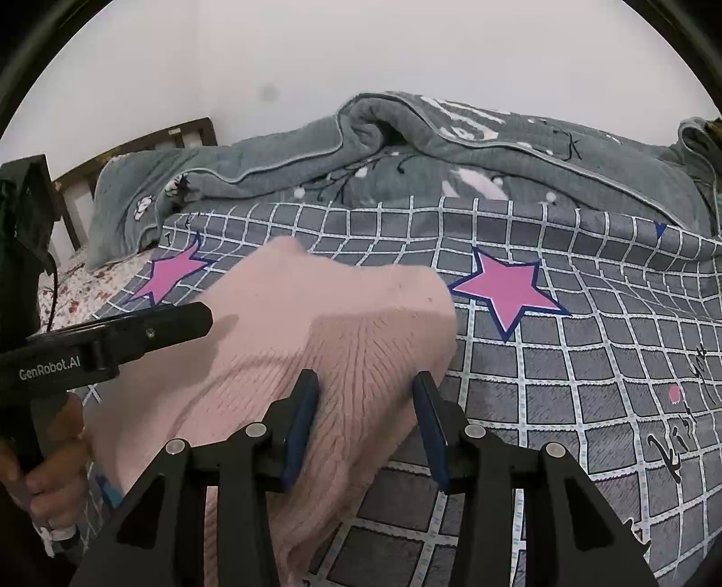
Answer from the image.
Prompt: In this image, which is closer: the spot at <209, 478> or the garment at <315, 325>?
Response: Closer: the spot at <209, 478>

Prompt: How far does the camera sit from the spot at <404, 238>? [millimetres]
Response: 348 millimetres from the camera.

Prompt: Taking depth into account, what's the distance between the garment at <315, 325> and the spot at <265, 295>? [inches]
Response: Best guess: 2.4 inches.

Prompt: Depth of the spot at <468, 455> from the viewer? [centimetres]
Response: Depth: 7.0 centimetres.

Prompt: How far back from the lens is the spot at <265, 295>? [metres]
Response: It's about 0.189 metres away.

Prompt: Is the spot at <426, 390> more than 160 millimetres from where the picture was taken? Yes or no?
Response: no

